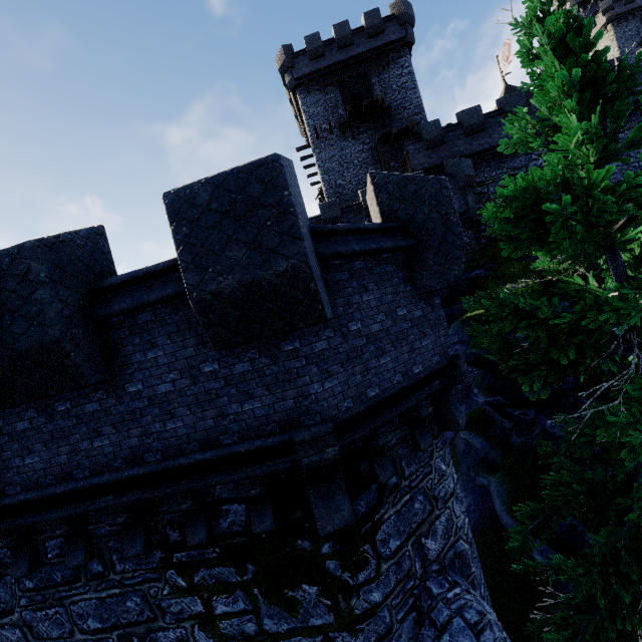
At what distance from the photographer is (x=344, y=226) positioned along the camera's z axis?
4.61m

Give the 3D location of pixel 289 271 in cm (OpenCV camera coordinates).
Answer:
(-32, -51, 329)

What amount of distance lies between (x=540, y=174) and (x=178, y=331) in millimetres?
5119

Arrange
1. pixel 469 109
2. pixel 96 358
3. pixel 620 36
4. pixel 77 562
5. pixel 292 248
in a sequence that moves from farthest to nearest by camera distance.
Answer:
pixel 620 36
pixel 469 109
pixel 77 562
pixel 96 358
pixel 292 248

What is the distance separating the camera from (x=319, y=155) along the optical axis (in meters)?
27.9

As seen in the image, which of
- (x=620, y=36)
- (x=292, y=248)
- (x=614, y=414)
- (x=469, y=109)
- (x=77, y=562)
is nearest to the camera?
(x=292, y=248)

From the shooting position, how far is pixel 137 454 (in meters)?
4.31

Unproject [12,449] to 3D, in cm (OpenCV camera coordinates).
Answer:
(-436, 182, 454)

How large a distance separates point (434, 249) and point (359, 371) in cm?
255

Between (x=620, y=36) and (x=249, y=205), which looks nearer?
(x=249, y=205)

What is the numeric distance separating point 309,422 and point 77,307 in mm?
3228

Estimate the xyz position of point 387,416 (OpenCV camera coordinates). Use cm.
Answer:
(99, 143, 478)

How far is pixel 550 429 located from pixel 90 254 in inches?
582

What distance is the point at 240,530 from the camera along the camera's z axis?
463 centimetres

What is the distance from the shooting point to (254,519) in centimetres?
442

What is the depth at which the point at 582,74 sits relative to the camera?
4.73 metres

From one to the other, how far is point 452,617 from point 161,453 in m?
5.01

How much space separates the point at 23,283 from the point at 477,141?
2858 centimetres

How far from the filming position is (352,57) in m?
26.8

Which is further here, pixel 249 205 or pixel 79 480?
pixel 79 480

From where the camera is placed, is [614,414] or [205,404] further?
[614,414]

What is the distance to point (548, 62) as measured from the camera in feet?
15.2

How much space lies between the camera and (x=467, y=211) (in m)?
21.7
